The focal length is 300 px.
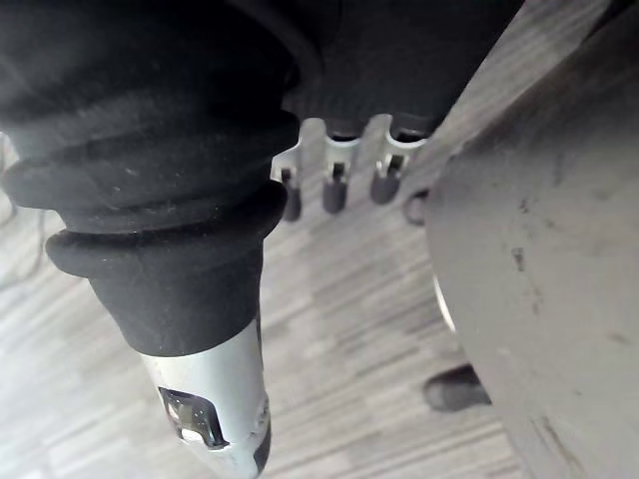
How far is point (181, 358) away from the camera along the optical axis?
2.75 inches

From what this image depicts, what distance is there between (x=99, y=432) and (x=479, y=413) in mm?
889

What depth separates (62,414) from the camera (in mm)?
799

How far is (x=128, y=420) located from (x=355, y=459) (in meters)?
0.559

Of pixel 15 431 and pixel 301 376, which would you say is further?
pixel 15 431

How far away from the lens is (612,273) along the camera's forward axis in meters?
0.070

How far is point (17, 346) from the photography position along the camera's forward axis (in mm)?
840

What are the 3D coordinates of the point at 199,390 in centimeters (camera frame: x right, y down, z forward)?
(-2.8, 3.4, 7.4)

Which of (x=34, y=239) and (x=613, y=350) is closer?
(x=613, y=350)

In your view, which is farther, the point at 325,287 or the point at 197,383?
the point at 325,287

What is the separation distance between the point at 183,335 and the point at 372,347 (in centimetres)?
53.9

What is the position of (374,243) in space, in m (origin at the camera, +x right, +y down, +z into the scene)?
(0.119, -0.014, 0.560)

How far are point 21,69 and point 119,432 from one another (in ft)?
3.152

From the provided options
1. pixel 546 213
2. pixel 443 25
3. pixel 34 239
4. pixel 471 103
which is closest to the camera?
pixel 443 25

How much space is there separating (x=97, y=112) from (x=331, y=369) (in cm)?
60.3

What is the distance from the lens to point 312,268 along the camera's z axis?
595mm

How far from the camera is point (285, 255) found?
0.612 meters

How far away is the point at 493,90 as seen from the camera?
1.677ft

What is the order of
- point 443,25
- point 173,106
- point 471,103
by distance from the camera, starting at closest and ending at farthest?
point 173,106 < point 443,25 < point 471,103

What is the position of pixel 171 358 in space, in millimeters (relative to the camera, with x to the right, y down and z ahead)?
(-32, 25, 69)

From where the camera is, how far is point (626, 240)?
0.067m

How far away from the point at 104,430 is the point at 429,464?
0.775 meters

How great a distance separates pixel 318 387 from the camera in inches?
23.35
